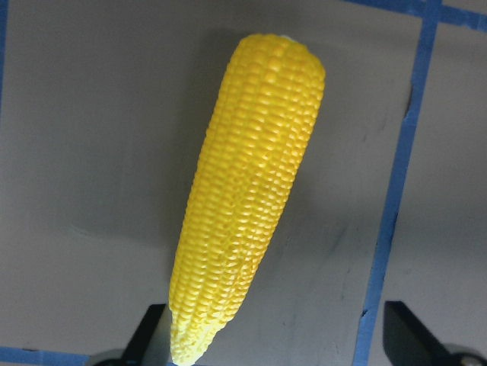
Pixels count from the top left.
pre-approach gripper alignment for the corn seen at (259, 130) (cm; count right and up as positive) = -1, 8
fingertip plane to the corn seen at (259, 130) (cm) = 1
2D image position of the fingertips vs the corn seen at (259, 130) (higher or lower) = lower
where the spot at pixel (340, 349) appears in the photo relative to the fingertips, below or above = below
